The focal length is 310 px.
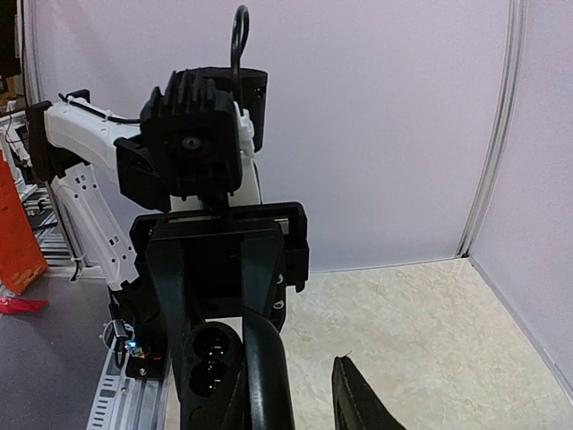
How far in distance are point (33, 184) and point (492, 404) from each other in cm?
159.1

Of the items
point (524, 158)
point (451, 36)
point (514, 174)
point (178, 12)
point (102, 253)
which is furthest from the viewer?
point (514, 174)

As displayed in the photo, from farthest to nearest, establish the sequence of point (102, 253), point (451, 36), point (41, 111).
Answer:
point (451, 36)
point (102, 253)
point (41, 111)

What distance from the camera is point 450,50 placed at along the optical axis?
50.5 cm

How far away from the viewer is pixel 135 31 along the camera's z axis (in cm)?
43.4

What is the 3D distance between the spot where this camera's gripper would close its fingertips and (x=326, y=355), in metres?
0.441

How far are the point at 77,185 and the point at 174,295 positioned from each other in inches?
13.97

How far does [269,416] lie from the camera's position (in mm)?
76

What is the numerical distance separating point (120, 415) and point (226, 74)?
0.487 m

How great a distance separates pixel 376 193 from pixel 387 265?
0.735 ft

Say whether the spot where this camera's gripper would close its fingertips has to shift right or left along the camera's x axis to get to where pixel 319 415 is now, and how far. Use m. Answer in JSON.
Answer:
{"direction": "right", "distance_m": 0.046}

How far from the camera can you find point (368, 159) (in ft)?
2.011

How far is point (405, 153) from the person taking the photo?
61.5cm

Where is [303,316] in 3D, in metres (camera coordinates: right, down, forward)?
(0.029, 0.197, 0.563)

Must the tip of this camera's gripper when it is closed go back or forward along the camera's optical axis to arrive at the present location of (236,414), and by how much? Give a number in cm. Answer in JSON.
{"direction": "back", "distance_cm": 2.4}

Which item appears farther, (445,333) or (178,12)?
(445,333)

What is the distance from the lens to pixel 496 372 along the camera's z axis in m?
0.417

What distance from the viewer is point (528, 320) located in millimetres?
509

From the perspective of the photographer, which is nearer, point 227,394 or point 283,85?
point 227,394

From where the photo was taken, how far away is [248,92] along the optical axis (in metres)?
0.191

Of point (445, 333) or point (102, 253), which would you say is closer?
point (102, 253)

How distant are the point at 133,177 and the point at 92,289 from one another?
500 millimetres

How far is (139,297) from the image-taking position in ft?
1.336

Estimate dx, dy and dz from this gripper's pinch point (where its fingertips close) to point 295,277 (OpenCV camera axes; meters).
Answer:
(0.003, -0.014, 0.092)

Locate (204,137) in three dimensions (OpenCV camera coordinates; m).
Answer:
(-0.031, -0.028, 0.107)

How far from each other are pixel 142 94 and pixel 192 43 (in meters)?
0.132

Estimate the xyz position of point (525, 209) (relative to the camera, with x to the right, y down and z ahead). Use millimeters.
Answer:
(531, -10, 541)
